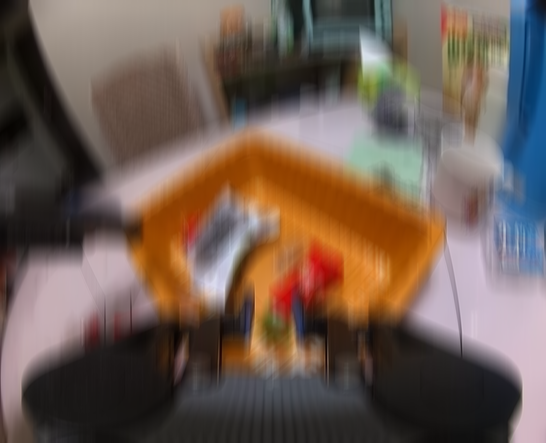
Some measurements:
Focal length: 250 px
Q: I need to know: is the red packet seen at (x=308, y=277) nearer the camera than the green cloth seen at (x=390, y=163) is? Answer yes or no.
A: yes
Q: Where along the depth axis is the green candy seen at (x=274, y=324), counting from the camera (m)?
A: 0.205
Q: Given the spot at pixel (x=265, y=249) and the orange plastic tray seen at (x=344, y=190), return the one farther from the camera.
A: spot at pixel (x=265, y=249)
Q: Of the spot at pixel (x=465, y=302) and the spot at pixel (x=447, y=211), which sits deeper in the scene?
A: spot at pixel (x=447, y=211)
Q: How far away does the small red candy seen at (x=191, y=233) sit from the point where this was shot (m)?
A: 0.291
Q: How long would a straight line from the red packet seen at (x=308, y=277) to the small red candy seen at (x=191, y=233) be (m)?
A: 0.152
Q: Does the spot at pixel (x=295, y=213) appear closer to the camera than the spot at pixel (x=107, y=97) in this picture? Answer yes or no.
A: yes
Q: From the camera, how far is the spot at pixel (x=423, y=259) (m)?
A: 0.168
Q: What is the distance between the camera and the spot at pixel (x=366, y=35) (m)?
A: 0.830
